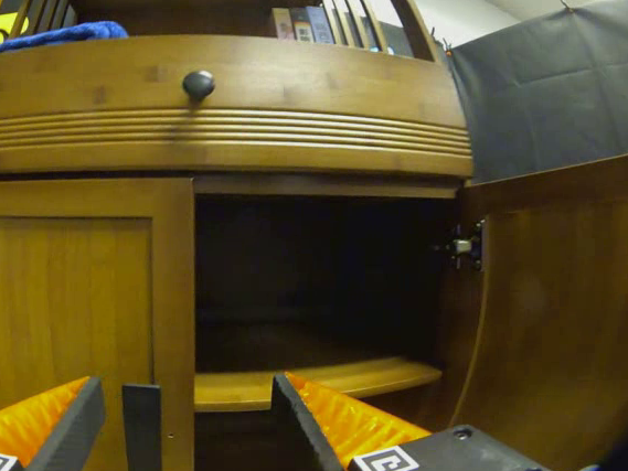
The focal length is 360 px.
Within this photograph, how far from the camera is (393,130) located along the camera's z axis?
3.61 inches

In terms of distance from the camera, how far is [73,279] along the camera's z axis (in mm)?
66

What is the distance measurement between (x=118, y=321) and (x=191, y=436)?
0.135 ft

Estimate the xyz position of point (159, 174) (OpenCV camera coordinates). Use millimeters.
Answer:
(-35, -16, 74)

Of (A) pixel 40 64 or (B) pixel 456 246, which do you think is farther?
(B) pixel 456 246

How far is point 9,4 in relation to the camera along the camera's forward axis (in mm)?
136

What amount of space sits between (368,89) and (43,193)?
0.295 feet

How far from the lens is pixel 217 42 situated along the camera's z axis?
0.079 meters

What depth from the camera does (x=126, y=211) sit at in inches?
2.76

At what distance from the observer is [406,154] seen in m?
0.092

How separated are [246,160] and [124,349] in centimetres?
5.9

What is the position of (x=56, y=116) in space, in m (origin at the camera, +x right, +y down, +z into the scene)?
(-0.059, -0.033, 0.063)

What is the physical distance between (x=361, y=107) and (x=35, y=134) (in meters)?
0.084

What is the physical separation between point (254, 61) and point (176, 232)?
0.054 meters

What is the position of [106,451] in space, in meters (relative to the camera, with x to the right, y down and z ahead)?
(-0.049, 0.071, 0.068)

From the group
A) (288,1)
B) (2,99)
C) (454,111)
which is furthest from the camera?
(288,1)

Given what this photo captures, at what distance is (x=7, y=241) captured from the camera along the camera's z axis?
0.196 feet

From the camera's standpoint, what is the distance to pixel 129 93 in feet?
0.230

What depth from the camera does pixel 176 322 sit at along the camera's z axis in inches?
2.93

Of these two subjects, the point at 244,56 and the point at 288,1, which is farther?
the point at 288,1

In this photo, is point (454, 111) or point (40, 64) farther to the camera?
point (454, 111)

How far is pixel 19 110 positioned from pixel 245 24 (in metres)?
0.187

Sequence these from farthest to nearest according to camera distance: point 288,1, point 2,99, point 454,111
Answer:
1. point 288,1
2. point 454,111
3. point 2,99
